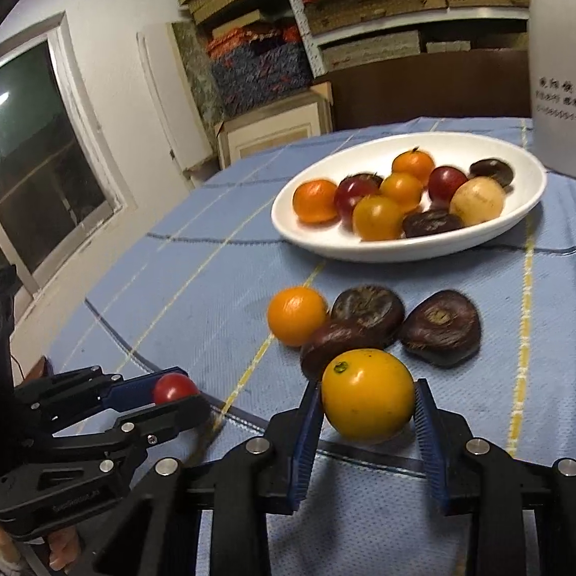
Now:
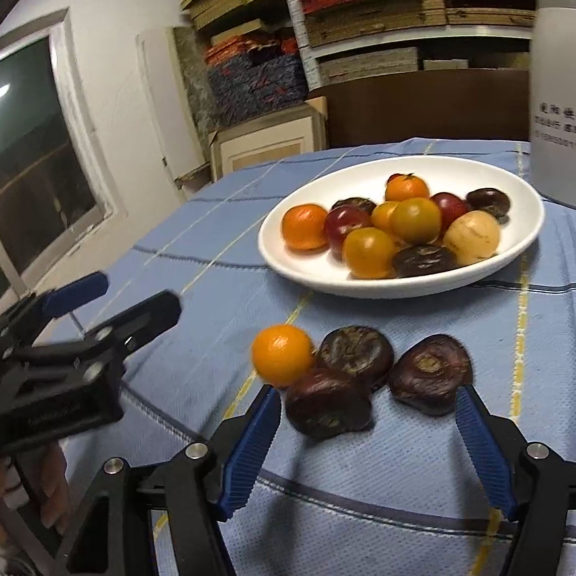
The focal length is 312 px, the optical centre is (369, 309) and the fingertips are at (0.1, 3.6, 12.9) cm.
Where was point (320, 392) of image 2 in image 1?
[335, 340]
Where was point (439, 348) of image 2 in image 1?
[448, 302]
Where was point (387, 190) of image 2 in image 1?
[394, 164]
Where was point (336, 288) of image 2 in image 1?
[348, 252]
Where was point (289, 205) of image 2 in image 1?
[300, 182]
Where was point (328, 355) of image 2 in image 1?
[341, 312]
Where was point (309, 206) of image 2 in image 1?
[319, 181]
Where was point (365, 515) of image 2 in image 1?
[379, 465]
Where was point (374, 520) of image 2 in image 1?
[388, 470]
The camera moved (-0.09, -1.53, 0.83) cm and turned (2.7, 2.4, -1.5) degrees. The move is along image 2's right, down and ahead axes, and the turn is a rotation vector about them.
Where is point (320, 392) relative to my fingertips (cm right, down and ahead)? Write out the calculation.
Same point in image 1: (335, 340)
Lens distortion: small
With the camera's turn undone = (335, 340) rotated by (-2.7, -2.4, 1.5) degrees = (320, 354)
Parallax in y = 354 − 392 = -38 px
Pixels from centre = 354 − 309 = 45 px
Depth = (focal length × move down − pixels from centre × move ahead) / parallax = (312 × (-1.53) − 45 × 0.83) / (-38) = (-477.36 − 37.35) / (-38) = -514.71 / (-38) = 13.5 cm
Right of the camera = (x − centre x) × depth / focal length = (320 − 369) × 13.5 / 312 = -2.1 cm
Down from the camera = (y − centre y) × depth / focal length = (392 − 309) × 13.5 / 312 = 3.6 cm
From the fingertips = (right, down, depth) − fingertips = (-2.1, 3.6, 13.5) − (0.1, 3.6, 12.9) = (-2.2, 0.0, 0.6) cm
Between the fingers? maybe
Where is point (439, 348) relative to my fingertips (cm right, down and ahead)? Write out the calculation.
Same point in image 1: (448, 302)
Lens distortion: small
With the camera's turn undone = (448, 302) rotated by (-2.7, -2.4, 1.5) degrees = (434, 319)
Parallax in y = 319 − 348 = -29 px
Pixels from centre = 319 − 309 = 10 px
Depth = (focal length × move down − pixels from centre × move ahead) / parallax = (312 × (-1.53) − 10 × 0.83) / (-29) = (-477.36 − 8.3) / (-29) = -485.66 / (-29) = 16.7 cm
Right of the camera ≈ 3.9 cm
Down from the camera ≈ 2.1 cm
From the fingertips = (right, down, depth) − fingertips = (3.9, 2.1, 16.7) − (0.1, 3.6, 12.9) = (3.8, -1.5, 3.8) cm
Between the fingers? no
